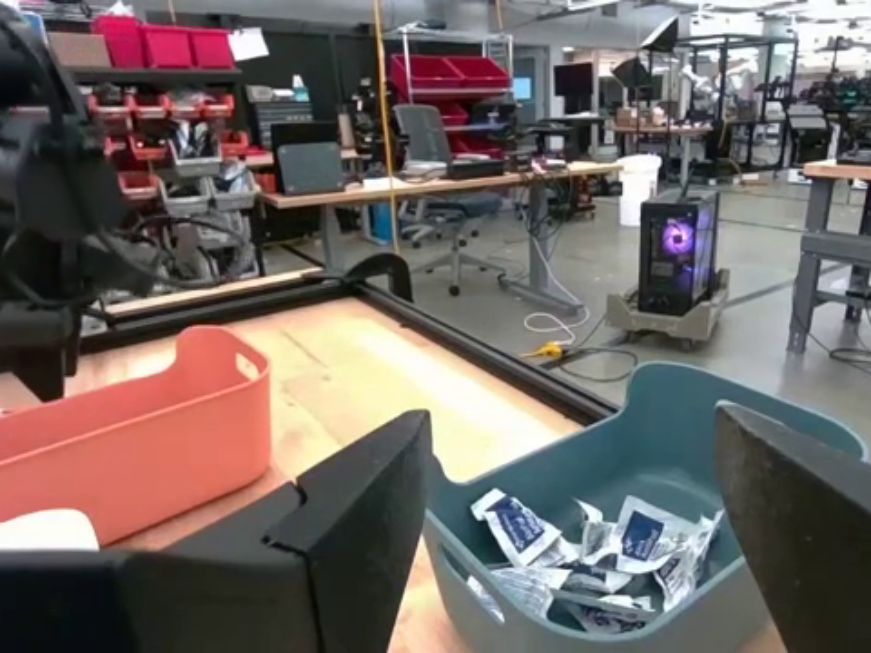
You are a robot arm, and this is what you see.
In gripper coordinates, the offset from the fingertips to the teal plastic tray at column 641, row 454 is 7 centimeters right, 16 centimeters down and 24 centimeters forward.
